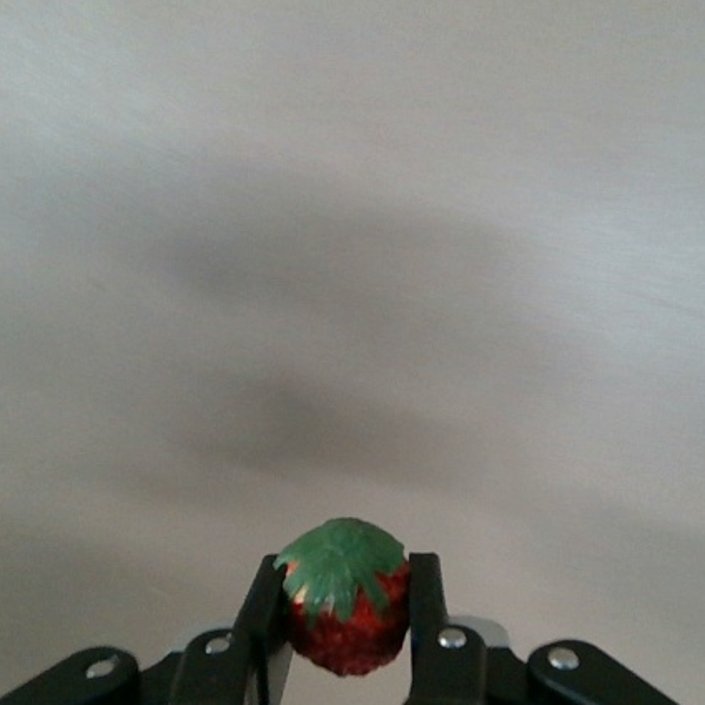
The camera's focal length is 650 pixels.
In camera coordinates, the strawberry seen at x=346, y=567 has a depth of 13.6 cm.
Measured across, the strawberry seen at x=346, y=567 comes to 2.5 cm.
